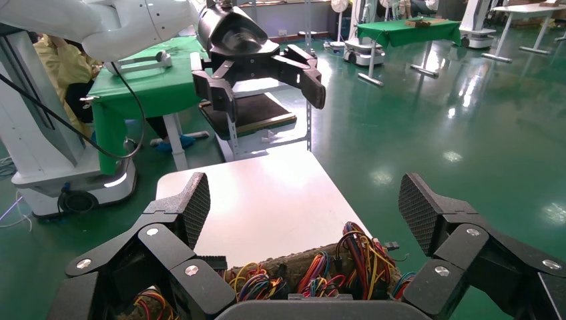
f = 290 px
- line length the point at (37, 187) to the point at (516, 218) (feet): 9
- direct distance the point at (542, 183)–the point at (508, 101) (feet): 5
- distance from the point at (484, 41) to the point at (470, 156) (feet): 14
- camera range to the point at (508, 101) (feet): 10
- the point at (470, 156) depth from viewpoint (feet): 8
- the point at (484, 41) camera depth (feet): 17
